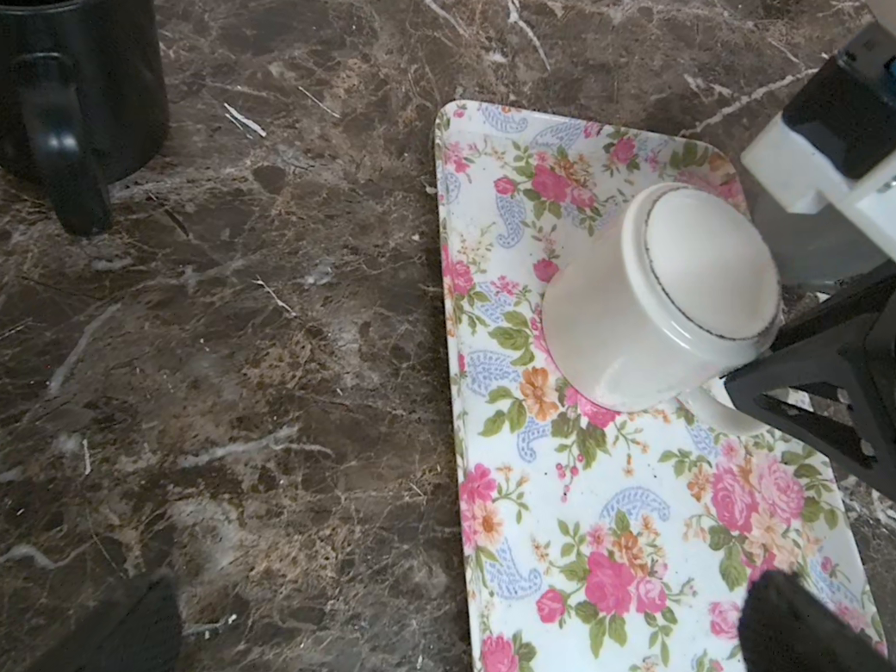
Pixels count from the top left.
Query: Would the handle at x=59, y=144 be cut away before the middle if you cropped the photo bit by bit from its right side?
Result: No
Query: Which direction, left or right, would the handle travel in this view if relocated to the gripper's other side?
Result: Right
